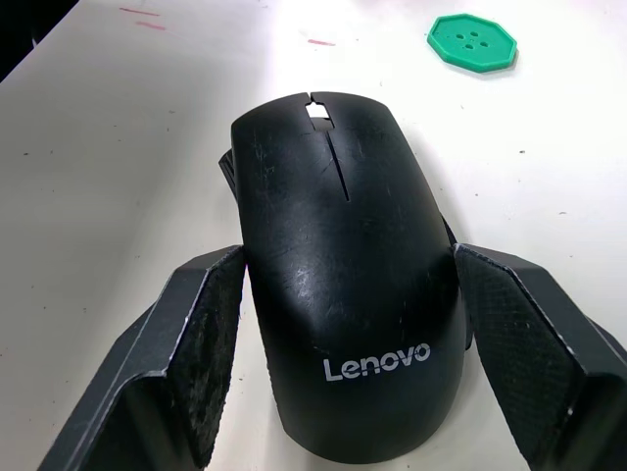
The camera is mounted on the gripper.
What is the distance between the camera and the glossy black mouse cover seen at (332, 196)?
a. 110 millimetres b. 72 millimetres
a
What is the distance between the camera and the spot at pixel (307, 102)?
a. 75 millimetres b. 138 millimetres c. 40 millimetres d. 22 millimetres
b
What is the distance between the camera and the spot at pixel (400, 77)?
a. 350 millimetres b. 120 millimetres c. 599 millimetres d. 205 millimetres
d
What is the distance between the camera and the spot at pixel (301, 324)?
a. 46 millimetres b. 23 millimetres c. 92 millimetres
c
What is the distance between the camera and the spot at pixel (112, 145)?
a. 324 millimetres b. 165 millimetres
b
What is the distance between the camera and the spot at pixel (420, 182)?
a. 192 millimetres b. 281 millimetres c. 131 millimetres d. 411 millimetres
c
